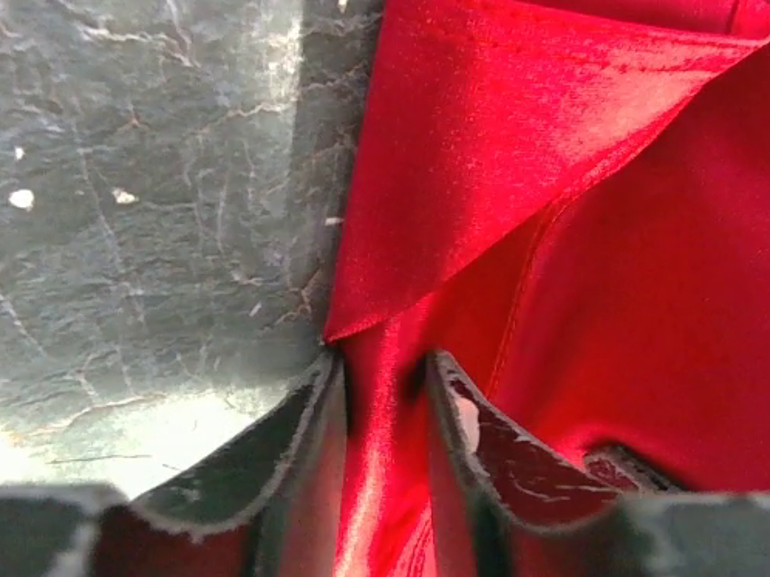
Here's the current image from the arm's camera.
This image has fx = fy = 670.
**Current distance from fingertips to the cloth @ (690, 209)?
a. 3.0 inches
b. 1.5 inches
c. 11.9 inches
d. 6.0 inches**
a

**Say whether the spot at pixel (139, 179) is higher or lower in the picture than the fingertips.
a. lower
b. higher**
b

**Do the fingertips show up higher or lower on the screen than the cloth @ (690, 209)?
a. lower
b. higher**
a

